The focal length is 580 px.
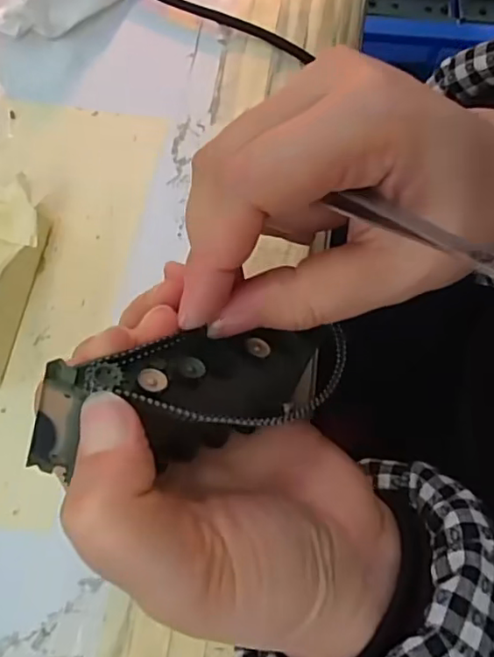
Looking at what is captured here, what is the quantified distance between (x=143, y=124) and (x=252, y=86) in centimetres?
5.9

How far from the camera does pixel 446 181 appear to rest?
5.94 inches

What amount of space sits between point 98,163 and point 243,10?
0.369 feet

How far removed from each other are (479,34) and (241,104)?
24.9cm

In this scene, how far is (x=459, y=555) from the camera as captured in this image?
18.2 centimetres

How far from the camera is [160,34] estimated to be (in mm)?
291

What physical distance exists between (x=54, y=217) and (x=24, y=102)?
2.64 inches

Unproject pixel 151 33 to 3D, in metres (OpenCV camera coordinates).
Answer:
(-0.052, -0.162, 0.291)

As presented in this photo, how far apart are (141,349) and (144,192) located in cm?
13.5

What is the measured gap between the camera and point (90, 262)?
0.868ft

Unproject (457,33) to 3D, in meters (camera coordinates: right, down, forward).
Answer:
(0.161, -0.229, 0.412)

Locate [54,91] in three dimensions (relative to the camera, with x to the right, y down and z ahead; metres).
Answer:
(-0.099, -0.125, 0.283)

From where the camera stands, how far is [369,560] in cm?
18.1

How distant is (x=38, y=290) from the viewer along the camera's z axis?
0.868ft

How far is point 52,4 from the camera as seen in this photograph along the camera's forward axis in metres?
0.28

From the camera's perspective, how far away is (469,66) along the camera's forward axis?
0.680ft

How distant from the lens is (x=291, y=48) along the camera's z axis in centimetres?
27.9
